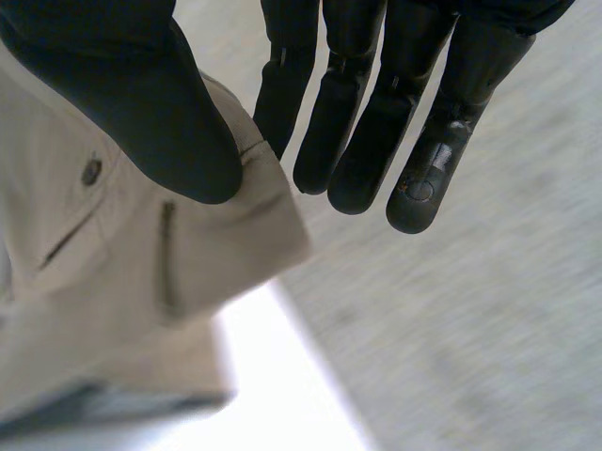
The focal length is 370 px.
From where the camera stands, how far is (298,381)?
548 mm

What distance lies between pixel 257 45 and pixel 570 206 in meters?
0.537

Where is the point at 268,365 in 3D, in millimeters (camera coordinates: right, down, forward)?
(-40, 197, 507)

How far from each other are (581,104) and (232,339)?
1.769ft

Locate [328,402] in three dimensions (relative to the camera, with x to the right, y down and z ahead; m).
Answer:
(0.046, 0.265, 0.542)

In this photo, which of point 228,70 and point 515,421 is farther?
point 228,70

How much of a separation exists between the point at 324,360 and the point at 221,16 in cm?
62.3

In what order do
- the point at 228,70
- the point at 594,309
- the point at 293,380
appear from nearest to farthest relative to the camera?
the point at 594,309, the point at 293,380, the point at 228,70

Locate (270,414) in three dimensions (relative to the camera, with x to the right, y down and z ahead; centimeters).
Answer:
(-3.2, 22.8, 43.7)

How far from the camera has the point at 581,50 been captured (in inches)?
18.91

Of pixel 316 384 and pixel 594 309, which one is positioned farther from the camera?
pixel 316 384

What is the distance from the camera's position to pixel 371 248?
1.786 ft

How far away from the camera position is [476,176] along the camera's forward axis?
0.507m

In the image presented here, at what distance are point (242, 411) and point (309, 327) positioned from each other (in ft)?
0.621

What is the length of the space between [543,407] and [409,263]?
0.772ft

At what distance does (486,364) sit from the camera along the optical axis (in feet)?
1.574

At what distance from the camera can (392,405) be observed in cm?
51.3

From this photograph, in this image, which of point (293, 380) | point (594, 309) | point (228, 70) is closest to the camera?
point (594, 309)

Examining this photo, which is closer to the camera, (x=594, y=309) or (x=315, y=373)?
(x=594, y=309)

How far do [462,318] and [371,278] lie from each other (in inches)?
5.17

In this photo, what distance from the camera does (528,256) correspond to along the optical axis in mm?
477

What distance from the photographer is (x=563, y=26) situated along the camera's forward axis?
0.490 metres

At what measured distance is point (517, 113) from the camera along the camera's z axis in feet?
1.632
